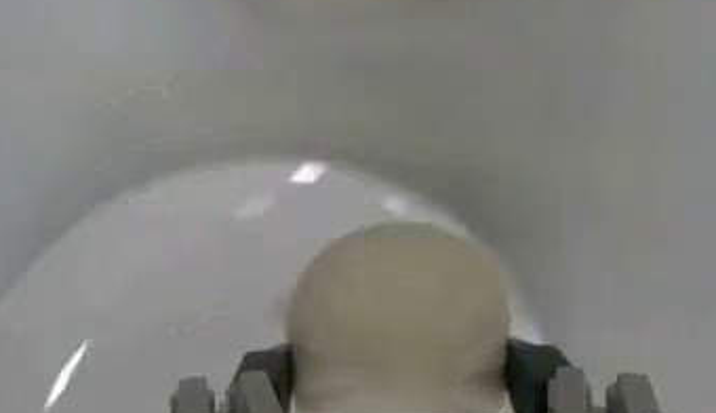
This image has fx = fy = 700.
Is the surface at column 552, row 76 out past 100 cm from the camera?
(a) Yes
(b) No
(b)
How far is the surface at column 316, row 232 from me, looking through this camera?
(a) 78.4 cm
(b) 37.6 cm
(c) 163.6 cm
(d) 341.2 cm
(b)
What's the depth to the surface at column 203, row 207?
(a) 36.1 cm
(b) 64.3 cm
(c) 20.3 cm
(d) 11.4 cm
(a)
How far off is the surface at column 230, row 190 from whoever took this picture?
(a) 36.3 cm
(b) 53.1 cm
(a)
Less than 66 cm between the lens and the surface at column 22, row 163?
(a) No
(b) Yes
(b)
